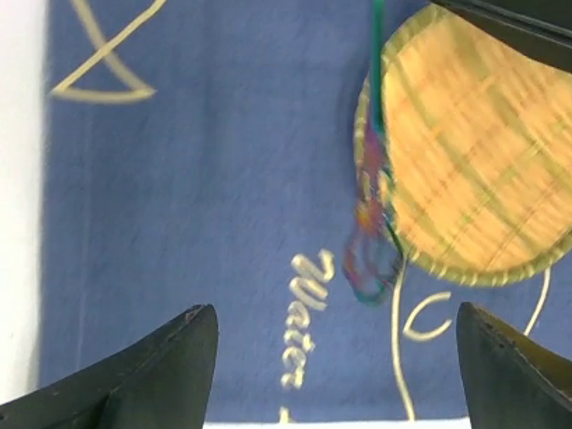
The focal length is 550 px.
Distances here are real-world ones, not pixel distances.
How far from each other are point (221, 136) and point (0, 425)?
256 mm

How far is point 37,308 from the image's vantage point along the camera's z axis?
30.7cm

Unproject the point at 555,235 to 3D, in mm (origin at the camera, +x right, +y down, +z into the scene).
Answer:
(177, 14, 344)

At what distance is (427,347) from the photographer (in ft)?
1.150

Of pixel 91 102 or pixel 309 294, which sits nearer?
pixel 91 102

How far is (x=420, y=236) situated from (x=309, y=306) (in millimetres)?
80

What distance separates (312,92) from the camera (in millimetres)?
324

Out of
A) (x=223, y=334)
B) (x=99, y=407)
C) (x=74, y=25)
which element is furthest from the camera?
(x=223, y=334)

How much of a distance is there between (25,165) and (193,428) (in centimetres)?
22.2

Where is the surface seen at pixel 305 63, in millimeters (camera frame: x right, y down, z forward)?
(12, -87, 323)

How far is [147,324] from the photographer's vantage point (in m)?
0.317

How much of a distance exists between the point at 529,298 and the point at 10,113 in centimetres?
33.5

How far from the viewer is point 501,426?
0.104 m

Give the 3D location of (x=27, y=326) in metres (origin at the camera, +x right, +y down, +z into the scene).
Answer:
(-0.141, 0.062, 0.307)

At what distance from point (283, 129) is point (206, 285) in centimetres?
10.2

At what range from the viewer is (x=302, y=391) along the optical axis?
0.336 meters

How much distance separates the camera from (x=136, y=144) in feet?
1.013

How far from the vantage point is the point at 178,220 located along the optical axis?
316 millimetres

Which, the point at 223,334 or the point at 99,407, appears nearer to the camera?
the point at 99,407

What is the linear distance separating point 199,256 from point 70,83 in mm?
114

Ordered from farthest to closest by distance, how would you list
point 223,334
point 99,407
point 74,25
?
point 223,334 > point 74,25 > point 99,407

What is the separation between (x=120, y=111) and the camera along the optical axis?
306 millimetres
